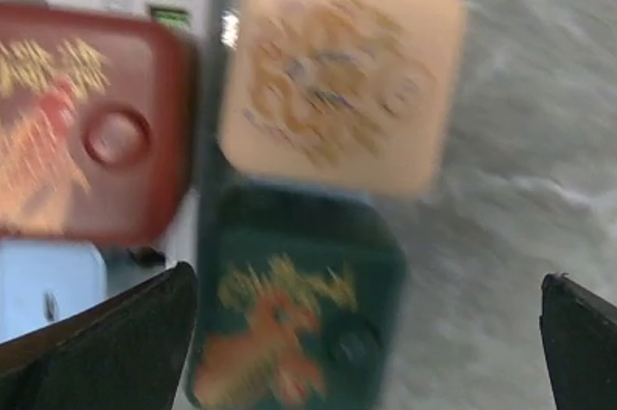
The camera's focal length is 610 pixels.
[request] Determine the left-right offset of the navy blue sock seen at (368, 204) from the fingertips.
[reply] This photo doesn't show any navy blue sock.
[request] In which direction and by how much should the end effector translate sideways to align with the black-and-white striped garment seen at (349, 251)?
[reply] No black-and-white striped garment in view, so I can't say.
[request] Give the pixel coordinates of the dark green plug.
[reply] (300, 319)
